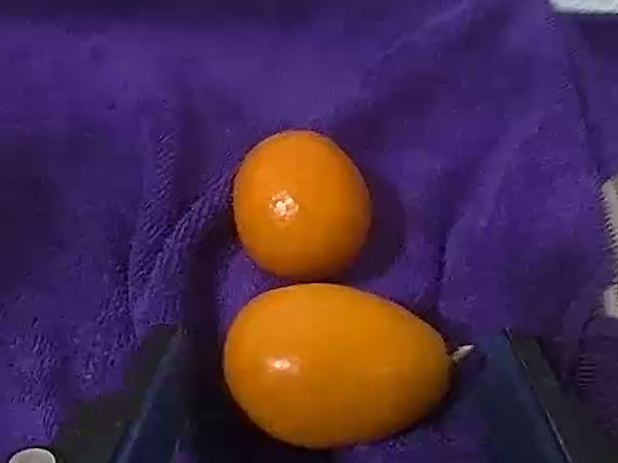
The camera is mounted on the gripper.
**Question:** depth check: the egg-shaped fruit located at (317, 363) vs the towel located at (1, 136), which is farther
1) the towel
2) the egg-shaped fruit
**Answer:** 1

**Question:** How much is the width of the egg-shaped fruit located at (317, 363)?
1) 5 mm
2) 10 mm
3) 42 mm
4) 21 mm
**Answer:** 3

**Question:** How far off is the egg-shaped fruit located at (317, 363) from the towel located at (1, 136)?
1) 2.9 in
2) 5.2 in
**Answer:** 2

